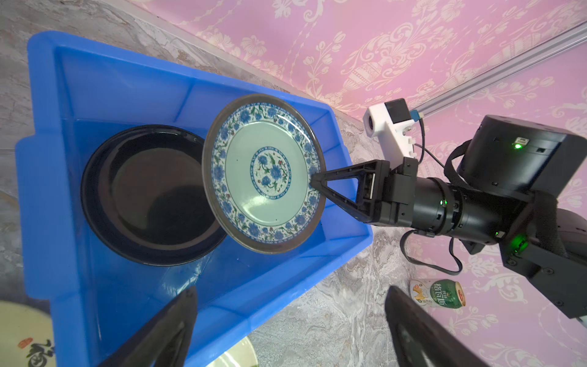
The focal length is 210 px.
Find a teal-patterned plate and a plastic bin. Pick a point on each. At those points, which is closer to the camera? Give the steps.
Teal-patterned plate: at (261, 159), depth ≈ 22.2 cm
Plastic bin: at (102, 89), depth ≈ 18.8 cm
Compare the depths: 18.8 < 22.2
Closer to the camera: plastic bin
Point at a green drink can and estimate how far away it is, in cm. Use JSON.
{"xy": [433, 292], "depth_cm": 53.7}
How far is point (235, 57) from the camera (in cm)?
42.1
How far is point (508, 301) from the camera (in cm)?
55.3
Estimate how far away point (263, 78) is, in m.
0.452
